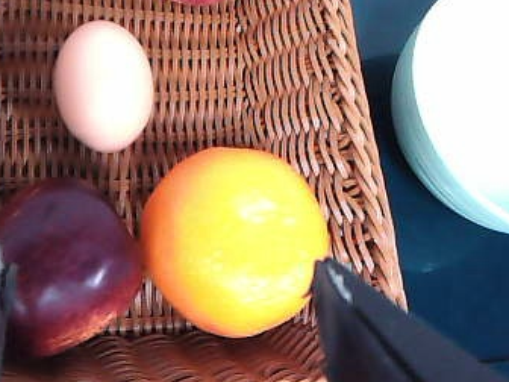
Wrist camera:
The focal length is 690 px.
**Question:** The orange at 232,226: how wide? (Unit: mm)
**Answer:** That'd be about 74 millimetres.

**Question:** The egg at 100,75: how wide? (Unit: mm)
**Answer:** That'd be about 43 millimetres.

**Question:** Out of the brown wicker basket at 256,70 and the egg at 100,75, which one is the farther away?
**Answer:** The brown wicker basket, by depth.

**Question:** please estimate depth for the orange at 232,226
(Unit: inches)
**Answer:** Close to 10.4 inches.

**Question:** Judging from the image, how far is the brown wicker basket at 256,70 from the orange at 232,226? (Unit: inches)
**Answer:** That's roughly 4.5 inches.

